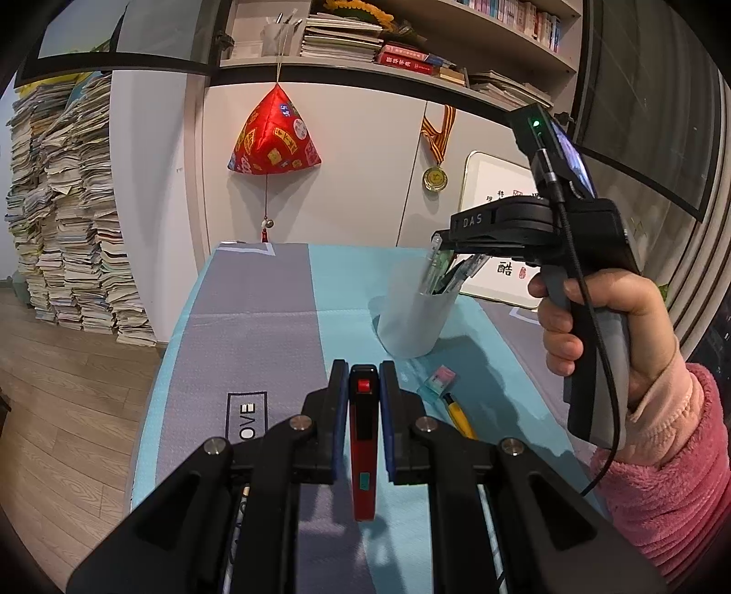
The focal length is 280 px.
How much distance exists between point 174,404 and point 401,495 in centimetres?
22.2

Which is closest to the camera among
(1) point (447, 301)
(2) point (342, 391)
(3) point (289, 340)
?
(2) point (342, 391)

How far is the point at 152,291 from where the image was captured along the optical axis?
25.00 inches

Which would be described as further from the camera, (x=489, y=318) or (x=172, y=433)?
(x=489, y=318)

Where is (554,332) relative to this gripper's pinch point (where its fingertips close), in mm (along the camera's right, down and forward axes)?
(114, -14, 11)

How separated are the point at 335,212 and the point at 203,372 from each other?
0.529 meters

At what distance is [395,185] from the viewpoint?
0.657 m

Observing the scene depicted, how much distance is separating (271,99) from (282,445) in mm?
593

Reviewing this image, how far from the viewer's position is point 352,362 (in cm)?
29.7

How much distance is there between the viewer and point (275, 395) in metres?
0.246

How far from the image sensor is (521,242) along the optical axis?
0.476 feet

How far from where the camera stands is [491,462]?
0.063 meters

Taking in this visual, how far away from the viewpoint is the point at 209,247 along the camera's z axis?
2.177ft

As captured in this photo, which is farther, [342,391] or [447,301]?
[447,301]

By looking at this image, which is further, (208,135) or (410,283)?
(208,135)

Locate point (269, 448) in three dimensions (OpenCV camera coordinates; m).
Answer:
(-0.027, 0.041, 0.065)

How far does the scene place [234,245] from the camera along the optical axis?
0.453 metres

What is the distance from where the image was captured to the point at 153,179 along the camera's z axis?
46.1 cm

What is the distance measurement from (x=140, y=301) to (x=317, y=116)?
0.801 meters

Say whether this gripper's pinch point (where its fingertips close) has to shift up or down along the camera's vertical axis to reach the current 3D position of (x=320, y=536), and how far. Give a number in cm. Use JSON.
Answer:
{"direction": "down", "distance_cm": 14.0}

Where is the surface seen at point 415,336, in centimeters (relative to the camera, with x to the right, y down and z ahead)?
(5.1, 4.0, 29.3)

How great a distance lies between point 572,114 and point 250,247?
996 mm

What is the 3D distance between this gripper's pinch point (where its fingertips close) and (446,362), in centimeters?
21.4

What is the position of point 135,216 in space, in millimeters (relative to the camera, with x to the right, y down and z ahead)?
(-575, -204, 497)

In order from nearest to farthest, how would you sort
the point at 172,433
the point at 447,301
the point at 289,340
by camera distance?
the point at 172,433, the point at 447,301, the point at 289,340

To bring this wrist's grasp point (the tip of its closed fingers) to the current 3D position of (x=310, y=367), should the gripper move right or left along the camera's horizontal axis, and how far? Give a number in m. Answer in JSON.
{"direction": "left", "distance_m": 0.058}

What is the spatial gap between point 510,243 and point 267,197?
0.604 m
